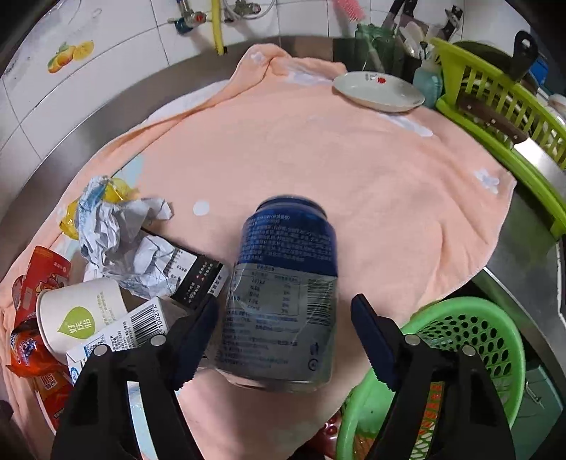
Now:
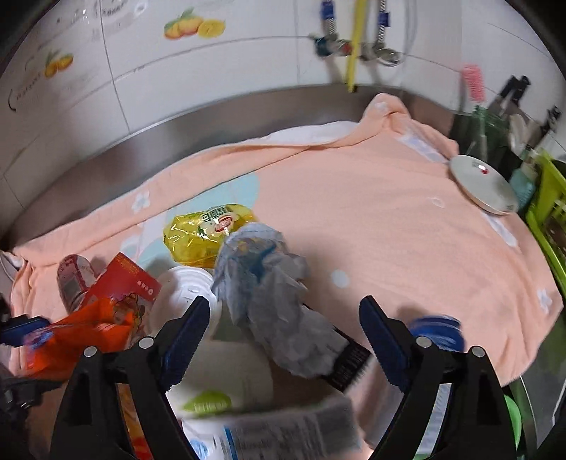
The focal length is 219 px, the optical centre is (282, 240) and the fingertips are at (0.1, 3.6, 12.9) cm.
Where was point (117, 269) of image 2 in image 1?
[37, 259]
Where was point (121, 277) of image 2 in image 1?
[41, 264]
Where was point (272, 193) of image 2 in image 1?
[153, 163]
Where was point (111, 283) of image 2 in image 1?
[36, 272]
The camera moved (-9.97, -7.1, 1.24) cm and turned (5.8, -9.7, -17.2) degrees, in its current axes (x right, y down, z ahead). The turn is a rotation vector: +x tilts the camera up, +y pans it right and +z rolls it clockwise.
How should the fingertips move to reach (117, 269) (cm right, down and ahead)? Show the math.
Same point in image 1: (37, 259)
Lens distortion: too large to triangulate
Estimated depth ≈ 15.1 cm
Right of the camera ≈ -14.6 cm
Down from the camera ≈ 2.5 cm
Offset = (right, down, depth) - fingertips = (-14.6, 2.5, 15.1) - (0.1, 3.6, 12.9) = (-14.7, -1.1, 2.2) cm
Between the fingers? no
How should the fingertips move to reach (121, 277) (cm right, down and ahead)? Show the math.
Same point in image 1: (41, 264)
Lens distortion: too large to triangulate
Estimated depth ≈ 15.0 cm
Right of the camera ≈ -14.0 cm
Down from the camera ≈ 3.2 cm
Offset = (right, down, depth) - fingertips = (-14.0, 3.2, 15.0) - (0.1, 3.6, 12.9) = (-14.1, -0.4, 2.1) cm
Between the fingers? no
